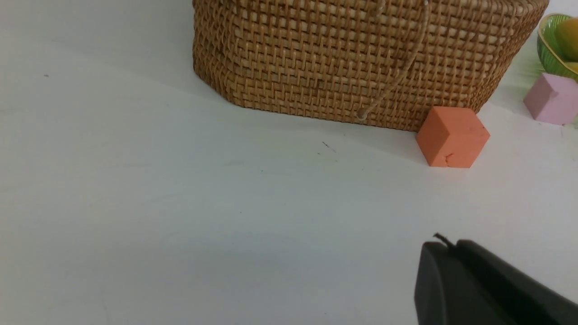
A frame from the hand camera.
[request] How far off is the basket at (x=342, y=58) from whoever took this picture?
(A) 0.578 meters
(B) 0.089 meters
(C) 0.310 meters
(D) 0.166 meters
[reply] (C) 0.310 meters
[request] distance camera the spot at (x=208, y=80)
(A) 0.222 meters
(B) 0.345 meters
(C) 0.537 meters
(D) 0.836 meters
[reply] (B) 0.345 meters
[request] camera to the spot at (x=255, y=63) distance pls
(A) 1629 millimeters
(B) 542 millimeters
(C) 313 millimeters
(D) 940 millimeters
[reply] (C) 313 millimeters
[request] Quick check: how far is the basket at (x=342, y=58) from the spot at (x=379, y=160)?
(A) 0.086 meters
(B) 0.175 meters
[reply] (A) 0.086 meters
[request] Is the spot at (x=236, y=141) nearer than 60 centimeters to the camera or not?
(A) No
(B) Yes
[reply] (B) Yes
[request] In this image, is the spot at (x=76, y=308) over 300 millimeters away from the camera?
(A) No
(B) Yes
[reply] (A) No
